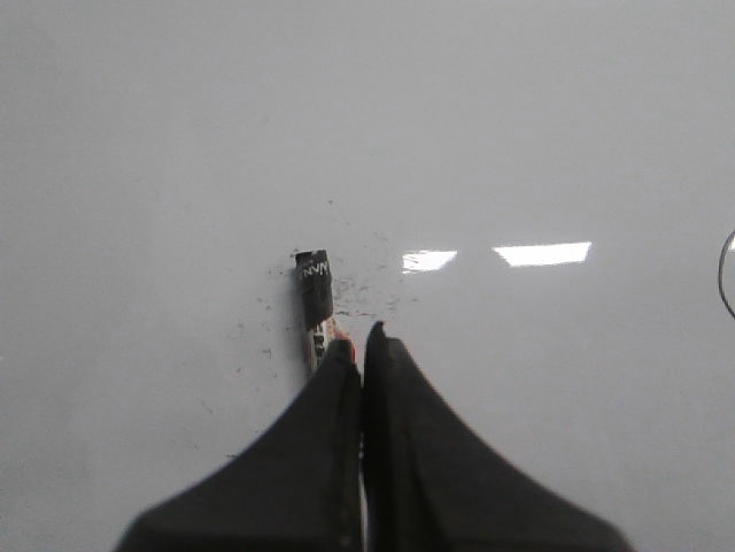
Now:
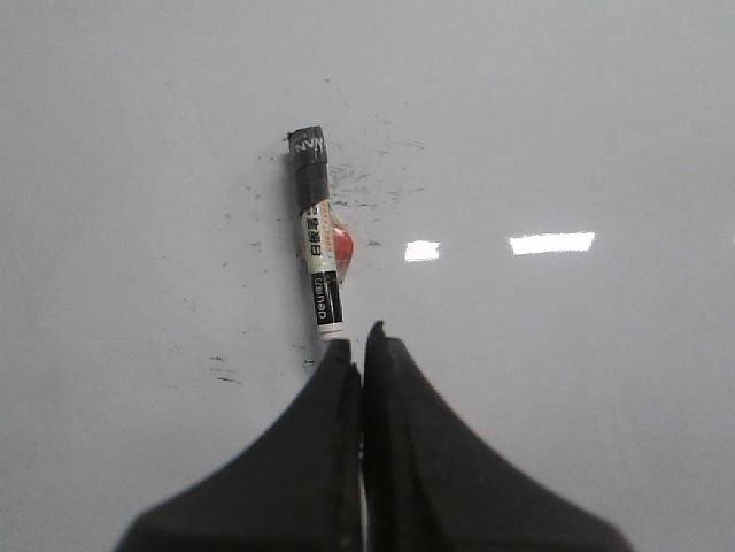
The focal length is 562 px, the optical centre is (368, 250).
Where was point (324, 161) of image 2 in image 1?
[328, 282]
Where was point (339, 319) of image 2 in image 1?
hidden
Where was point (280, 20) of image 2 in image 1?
[288, 146]
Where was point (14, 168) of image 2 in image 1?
[48, 284]
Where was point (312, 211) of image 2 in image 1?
[319, 328]
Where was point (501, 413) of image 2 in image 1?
hidden
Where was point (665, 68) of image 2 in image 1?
[635, 189]
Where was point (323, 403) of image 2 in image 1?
on the gripper
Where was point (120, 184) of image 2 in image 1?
[144, 298]
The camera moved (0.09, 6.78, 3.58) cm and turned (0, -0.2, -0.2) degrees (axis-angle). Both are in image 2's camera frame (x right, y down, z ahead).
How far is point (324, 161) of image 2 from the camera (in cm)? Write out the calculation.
In image 1: (328, 282)
Lens distortion: small
Corrected for the turn = (328, 282) rotated by (0, 0.2, 0.2) degrees = (330, 282)
Disparity in y = 282 - 161 = 121 px
Pixels from centre = 282 - 250 = 32 px
Depth = (focal length * move down - pixels from centre * move ahead) / disparity = (562 * 6.78 - 32 * 3.58) / 121 = (3810.36 - 114.56) / 121 = 3695.8 / 121 = 30.5 cm
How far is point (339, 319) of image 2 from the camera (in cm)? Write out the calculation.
In image 1: hidden, so can't triangulate
Depth by eye ~ 30.6 cm
